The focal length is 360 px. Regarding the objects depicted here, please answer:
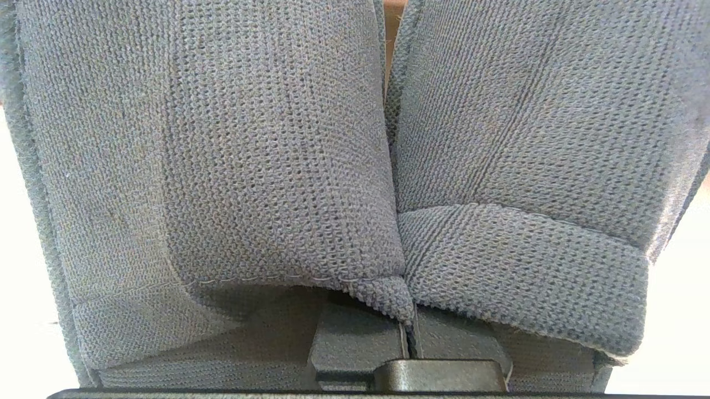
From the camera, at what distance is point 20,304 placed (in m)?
0.644

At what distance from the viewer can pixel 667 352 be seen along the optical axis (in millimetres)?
685

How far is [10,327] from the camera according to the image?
2.048 ft

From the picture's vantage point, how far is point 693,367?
676 millimetres

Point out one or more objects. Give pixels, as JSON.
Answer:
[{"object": "slippers", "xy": [250, 167]}]

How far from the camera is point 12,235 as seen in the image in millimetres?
704

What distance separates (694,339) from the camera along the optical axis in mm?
702

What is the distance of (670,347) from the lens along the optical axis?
692 mm
